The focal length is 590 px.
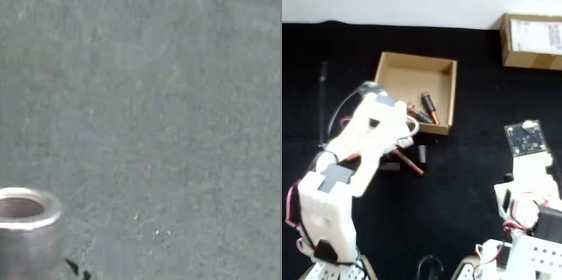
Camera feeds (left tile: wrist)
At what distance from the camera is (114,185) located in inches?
9.52

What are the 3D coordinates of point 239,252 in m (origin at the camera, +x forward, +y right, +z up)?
(0.258, 0.041, -0.047)

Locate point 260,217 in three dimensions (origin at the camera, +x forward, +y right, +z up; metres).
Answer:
(0.262, 0.050, -0.033)

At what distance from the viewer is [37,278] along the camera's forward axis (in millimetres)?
110

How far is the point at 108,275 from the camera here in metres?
0.237

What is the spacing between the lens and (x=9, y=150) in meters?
0.228

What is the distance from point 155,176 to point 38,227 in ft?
0.472

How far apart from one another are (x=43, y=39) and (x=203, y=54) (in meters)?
0.068

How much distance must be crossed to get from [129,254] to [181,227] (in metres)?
0.025

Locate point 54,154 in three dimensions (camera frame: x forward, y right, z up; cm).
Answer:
(23.4, -3.4, -0.6)

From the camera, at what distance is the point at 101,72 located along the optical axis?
24.4 cm

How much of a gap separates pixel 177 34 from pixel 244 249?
94 mm

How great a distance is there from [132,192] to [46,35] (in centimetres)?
7.2

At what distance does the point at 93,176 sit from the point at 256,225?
0.073 m

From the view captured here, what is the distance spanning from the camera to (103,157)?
0.241 m

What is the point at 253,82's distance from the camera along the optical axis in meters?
0.267

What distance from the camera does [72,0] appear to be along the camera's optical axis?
24.2 cm

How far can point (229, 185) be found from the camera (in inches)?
10.20
